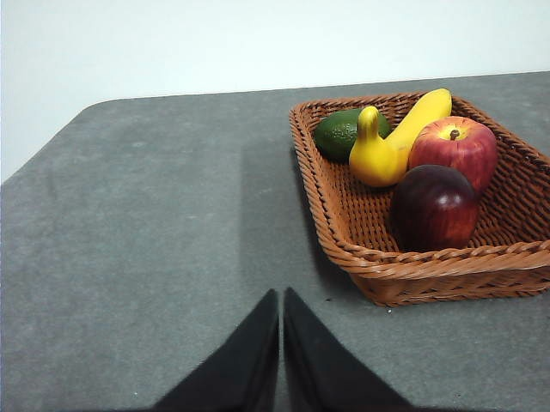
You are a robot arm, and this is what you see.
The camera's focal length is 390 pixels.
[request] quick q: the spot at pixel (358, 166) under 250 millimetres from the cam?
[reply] no
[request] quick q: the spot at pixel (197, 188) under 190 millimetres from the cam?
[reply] no
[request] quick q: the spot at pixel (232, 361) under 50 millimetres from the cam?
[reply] no
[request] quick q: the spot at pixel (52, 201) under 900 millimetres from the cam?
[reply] yes
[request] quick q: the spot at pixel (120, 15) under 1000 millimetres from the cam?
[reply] yes
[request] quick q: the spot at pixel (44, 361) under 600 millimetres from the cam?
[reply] yes
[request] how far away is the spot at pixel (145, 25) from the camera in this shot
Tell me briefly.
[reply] The camera is 627 millimetres from the spot at pixel (145, 25).
